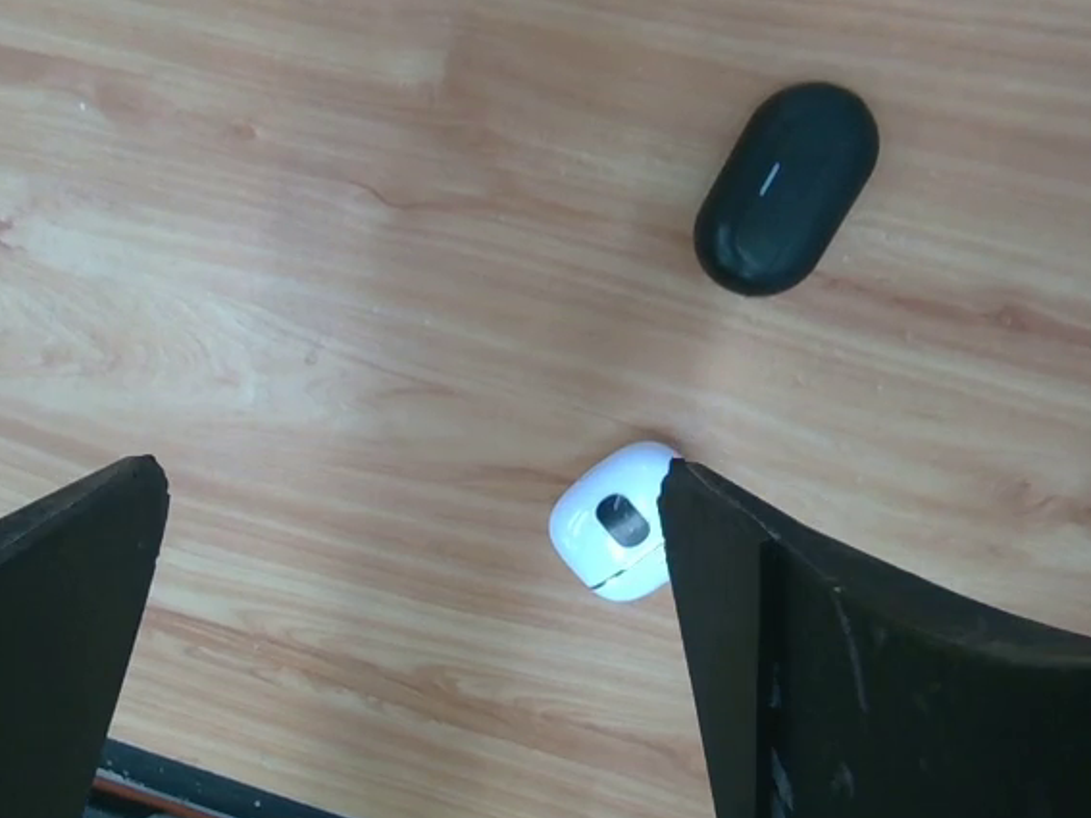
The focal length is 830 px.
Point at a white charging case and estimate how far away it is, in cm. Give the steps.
Position in the image: (603, 518)
Edges: (603, 598), (617, 452)
Size in pixels = √((617 − 603)² + (598 − 452)²) = 147 px
Real size ≈ 5.0 cm
Distance from the camera = focal length × real size ÷ size in pixels = 830 × 5.0 ÷ 147 = 28.2 cm
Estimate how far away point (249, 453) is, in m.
0.319
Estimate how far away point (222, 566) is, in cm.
33.0
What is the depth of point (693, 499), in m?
0.128
